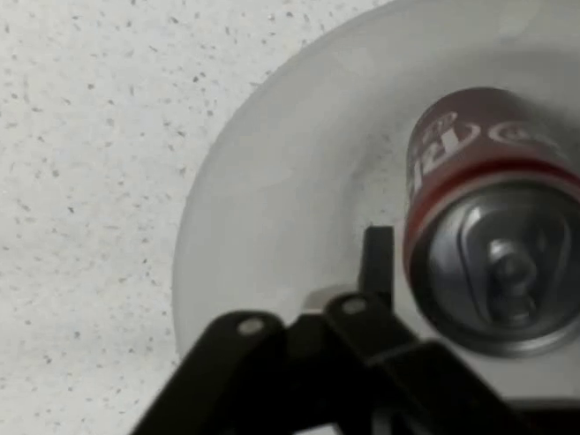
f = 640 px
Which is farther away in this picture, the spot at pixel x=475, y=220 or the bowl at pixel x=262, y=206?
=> The bowl at pixel x=262, y=206
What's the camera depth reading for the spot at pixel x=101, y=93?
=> Roughly 27.4 cm
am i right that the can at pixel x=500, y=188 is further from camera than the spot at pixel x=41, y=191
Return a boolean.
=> False
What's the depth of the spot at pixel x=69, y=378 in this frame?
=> Roughly 32.7 cm
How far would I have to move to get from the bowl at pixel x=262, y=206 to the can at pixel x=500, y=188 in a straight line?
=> Roughly 8.0 cm
